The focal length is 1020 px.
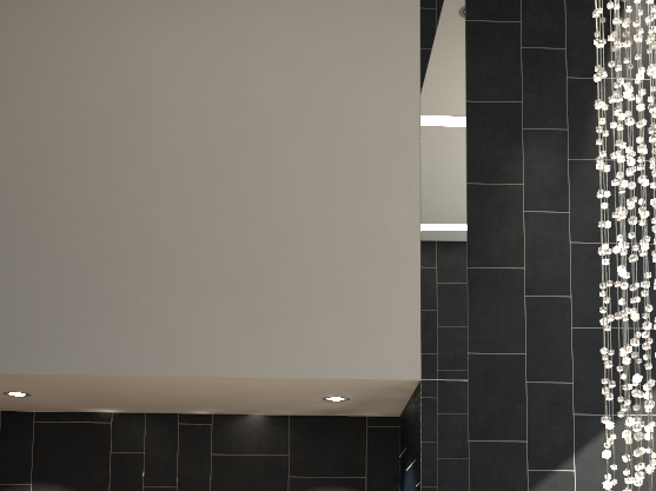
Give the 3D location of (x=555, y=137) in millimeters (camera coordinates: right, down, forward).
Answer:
(1472, -673, 6915)

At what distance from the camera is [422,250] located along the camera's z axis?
21.8 ft

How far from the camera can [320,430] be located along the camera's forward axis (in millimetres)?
7509

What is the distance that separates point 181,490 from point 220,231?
2030mm

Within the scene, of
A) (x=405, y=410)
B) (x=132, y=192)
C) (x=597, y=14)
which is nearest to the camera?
(x=597, y=14)

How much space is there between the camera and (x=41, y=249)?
6.56 m

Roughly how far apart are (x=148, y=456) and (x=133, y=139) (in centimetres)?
228

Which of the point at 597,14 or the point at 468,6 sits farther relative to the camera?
the point at 468,6

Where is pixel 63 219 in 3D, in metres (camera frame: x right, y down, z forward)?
(-1.68, -0.15, 6.62)

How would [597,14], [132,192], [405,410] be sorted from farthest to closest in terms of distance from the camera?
[405,410], [132,192], [597,14]

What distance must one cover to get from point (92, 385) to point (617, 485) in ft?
11.2

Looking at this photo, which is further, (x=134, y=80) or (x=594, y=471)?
(x=134, y=80)

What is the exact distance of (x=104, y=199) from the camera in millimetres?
6680

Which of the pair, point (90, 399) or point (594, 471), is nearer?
point (594, 471)

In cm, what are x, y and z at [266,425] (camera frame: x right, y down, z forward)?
(-46, 133, 751)

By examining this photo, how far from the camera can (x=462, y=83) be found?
7021 millimetres

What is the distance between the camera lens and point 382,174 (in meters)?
6.79

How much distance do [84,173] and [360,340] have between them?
2072 mm

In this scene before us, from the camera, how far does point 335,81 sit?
6.99 metres

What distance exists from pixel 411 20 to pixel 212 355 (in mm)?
2584

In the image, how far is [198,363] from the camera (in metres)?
6.34

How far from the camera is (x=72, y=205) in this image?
21.8 feet

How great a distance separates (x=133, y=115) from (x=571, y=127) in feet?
9.30
